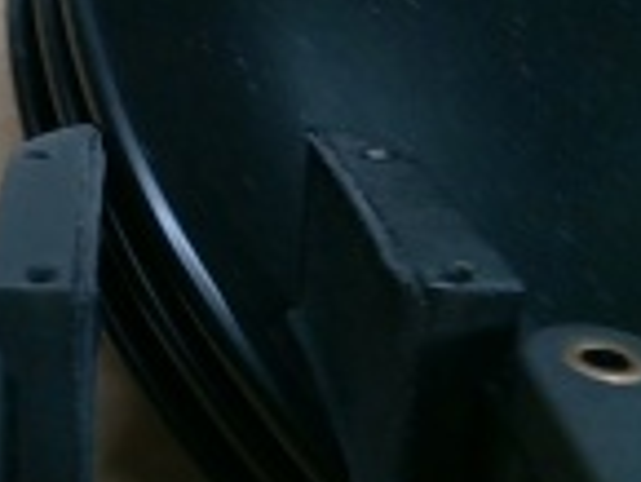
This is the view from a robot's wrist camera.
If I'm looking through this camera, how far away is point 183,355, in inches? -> That's 3.7 in.
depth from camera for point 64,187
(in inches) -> Approximately 3.3 in.
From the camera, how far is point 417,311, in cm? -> About 7.7 cm.
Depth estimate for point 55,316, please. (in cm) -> It's about 7.1 cm away.
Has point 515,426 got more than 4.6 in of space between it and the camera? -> no
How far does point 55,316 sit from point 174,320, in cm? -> About 2.2 cm.
